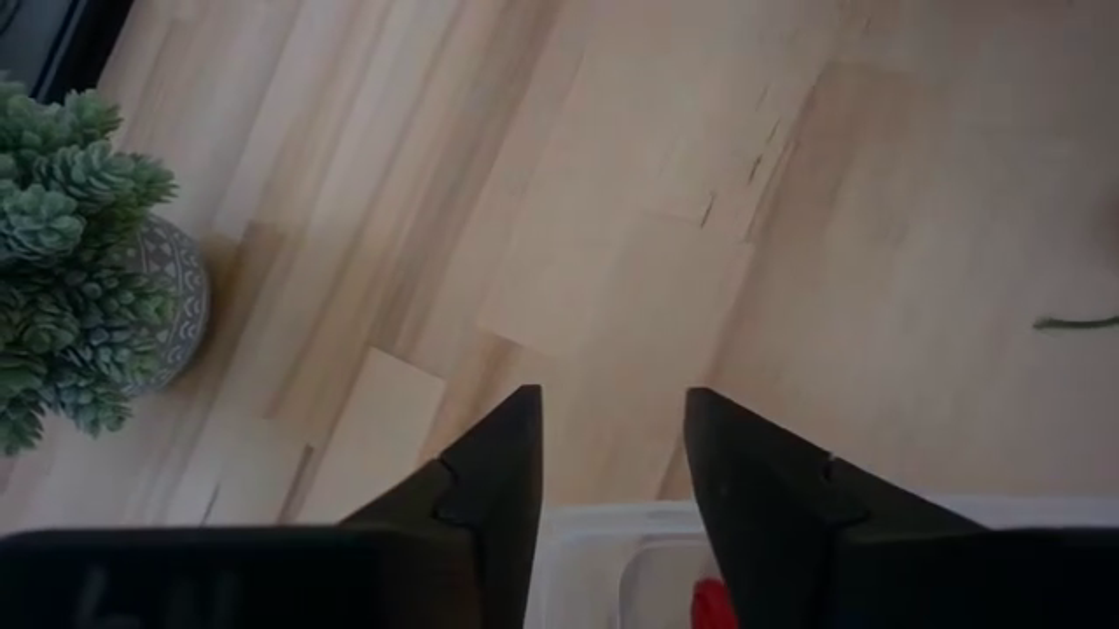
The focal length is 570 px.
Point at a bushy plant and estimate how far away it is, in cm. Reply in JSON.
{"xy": [88, 308], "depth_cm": 20.3}
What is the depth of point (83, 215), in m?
0.192
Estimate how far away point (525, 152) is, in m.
0.238
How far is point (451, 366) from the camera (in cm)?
23.2
